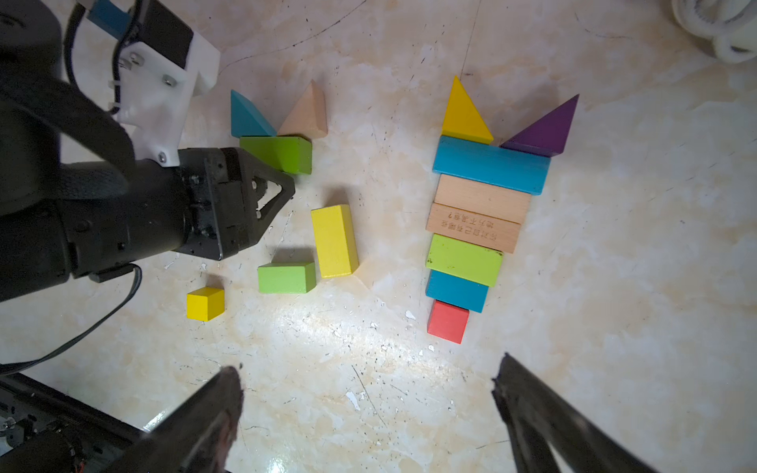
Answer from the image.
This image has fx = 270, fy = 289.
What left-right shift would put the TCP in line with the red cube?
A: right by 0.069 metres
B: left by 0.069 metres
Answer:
A
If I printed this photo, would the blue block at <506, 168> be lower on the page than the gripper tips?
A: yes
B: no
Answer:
B
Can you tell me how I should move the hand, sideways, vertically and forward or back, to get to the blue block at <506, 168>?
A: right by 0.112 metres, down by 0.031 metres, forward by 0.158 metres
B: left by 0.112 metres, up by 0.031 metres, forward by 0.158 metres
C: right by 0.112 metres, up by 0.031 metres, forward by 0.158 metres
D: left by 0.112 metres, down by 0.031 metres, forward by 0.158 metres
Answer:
C
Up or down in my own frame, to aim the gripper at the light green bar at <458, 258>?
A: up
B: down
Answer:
B
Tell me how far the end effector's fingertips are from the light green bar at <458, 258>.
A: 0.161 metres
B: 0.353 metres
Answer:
A
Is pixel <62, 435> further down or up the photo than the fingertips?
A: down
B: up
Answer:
A
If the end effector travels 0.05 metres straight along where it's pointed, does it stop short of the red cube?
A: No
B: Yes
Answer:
B
